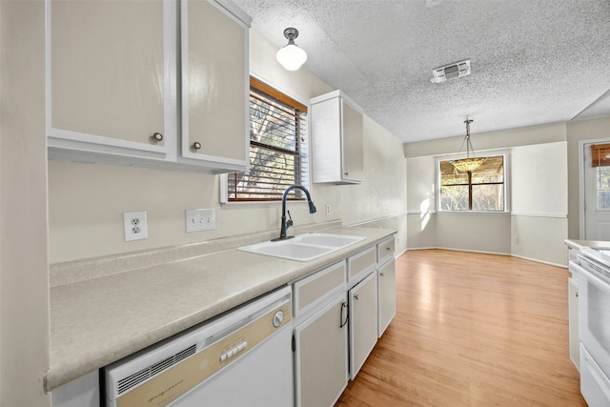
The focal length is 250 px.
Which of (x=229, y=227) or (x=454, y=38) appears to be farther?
(x=454, y=38)

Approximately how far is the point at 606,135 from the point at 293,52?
518 centimetres

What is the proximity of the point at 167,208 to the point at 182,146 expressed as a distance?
38 cm

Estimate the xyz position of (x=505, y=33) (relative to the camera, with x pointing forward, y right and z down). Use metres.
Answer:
(1.89, 1.49, -1.26)

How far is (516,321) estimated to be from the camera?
2367mm

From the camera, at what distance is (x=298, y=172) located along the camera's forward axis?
221 cm

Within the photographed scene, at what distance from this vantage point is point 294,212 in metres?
2.07

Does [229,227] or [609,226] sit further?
[609,226]

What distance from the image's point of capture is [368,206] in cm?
368

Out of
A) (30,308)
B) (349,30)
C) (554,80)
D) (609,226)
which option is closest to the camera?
(30,308)

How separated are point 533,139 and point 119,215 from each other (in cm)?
591

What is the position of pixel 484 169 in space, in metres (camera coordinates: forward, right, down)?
(5.15, 3.65, -0.70)

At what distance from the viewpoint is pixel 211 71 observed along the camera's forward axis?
113 centimetres

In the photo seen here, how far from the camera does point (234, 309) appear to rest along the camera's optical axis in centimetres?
82

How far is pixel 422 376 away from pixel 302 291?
1.23 m

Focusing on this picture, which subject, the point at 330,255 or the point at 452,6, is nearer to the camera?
the point at 330,255

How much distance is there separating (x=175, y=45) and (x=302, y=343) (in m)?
1.33

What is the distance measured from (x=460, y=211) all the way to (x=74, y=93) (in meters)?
6.15

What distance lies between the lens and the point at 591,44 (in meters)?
2.02

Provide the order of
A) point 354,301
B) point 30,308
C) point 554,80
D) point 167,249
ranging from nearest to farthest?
point 30,308
point 167,249
point 354,301
point 554,80

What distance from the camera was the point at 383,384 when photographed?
63.3 inches

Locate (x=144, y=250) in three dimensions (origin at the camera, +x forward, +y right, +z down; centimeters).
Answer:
(114, -72, 21)

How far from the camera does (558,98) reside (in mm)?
3131
